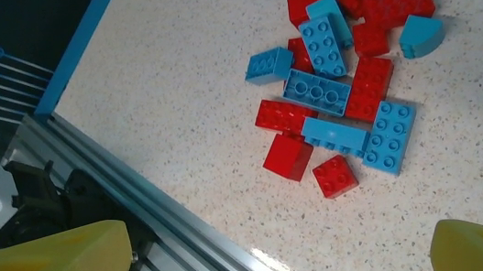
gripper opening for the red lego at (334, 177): 33 millimeters
